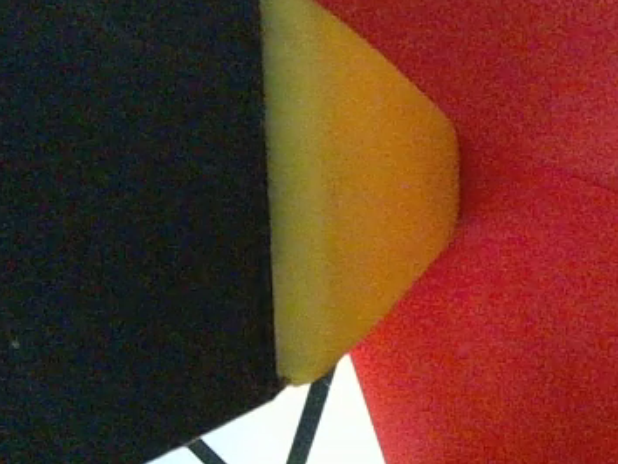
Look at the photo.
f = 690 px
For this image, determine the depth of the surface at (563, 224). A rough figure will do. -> It's 0.08 m away.
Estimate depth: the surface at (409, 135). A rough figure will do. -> 0.07 m, roughly.
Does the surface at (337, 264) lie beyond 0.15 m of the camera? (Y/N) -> N.
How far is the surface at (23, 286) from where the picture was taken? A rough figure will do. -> Approximately 0.05 m.
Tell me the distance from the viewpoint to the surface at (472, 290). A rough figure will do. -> About 0.09 m.
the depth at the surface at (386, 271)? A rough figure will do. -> It's about 0.07 m away.
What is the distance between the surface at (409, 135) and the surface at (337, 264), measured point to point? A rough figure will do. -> They're about 0.02 m apart.
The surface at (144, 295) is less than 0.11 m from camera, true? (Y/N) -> Y.
